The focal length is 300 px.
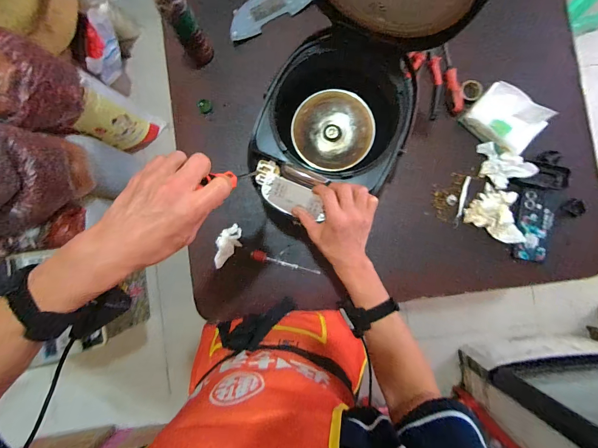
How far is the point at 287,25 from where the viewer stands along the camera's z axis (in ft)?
2.447

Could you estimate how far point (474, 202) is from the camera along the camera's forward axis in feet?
2.215

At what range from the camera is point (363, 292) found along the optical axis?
0.467m

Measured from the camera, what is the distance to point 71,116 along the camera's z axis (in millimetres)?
1014

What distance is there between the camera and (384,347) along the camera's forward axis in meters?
0.442

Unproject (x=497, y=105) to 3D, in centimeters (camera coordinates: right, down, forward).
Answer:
(41.4, -24.8, 62.3)

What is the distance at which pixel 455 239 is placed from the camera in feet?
2.246

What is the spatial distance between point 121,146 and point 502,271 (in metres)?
1.459

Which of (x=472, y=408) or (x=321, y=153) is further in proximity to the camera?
(x=472, y=408)

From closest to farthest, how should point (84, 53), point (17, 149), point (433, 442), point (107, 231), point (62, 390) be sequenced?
point (107, 231), point (433, 442), point (17, 149), point (84, 53), point (62, 390)

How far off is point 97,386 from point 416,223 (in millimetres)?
1563

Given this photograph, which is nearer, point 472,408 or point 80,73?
point 80,73

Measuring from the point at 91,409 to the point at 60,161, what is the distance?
115.7 centimetres

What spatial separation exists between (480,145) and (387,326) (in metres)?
0.491

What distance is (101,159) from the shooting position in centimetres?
123.1

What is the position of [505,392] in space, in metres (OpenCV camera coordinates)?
(0.761, 0.622, 1.101)

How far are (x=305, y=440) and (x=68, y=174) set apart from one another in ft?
3.365

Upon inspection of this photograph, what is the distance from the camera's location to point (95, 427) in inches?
53.71

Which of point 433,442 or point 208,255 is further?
point 208,255

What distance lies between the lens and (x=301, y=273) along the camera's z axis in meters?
0.689

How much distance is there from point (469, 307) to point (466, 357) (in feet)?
1.038

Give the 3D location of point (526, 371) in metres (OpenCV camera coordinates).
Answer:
(0.962, 0.623, 1.263)

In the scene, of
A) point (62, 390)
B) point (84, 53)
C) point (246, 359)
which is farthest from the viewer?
point (62, 390)
